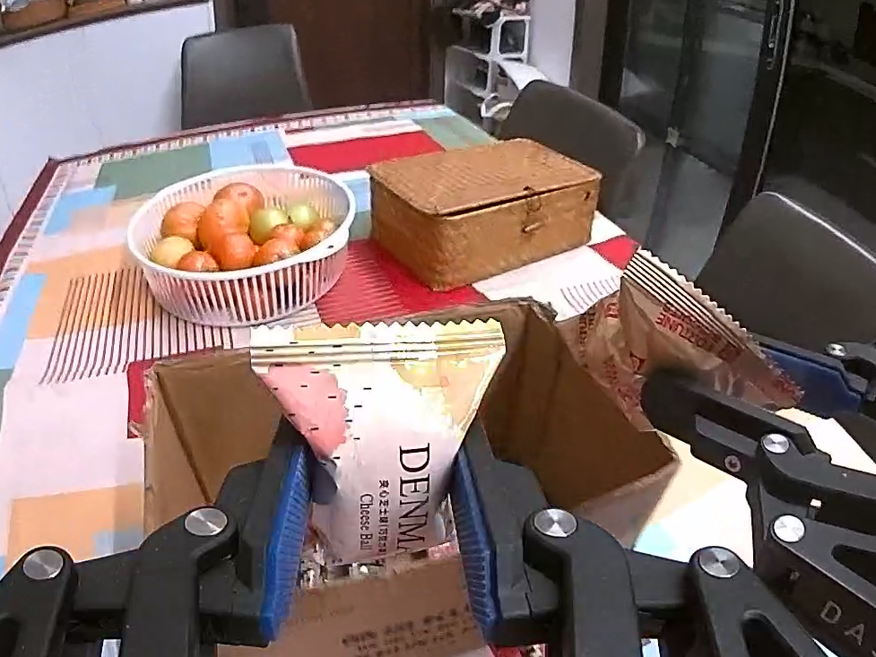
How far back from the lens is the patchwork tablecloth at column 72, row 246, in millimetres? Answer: 687
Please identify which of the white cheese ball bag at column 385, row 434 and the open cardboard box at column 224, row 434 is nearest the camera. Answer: white cheese ball bag
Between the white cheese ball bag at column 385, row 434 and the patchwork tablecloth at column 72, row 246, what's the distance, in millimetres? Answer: 734
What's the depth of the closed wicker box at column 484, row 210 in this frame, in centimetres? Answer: 55.5
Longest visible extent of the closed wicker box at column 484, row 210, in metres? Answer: 0.281
